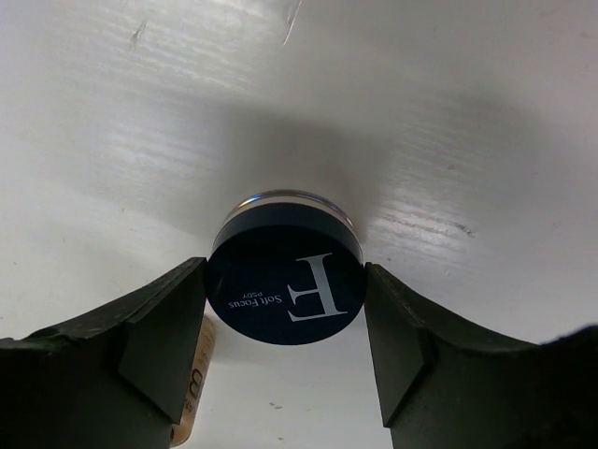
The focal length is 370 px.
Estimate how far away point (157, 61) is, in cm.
12.2
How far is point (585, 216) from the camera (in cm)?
14.8
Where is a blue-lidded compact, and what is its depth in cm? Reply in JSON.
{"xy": [286, 281], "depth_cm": 13.9}
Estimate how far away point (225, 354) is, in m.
0.20
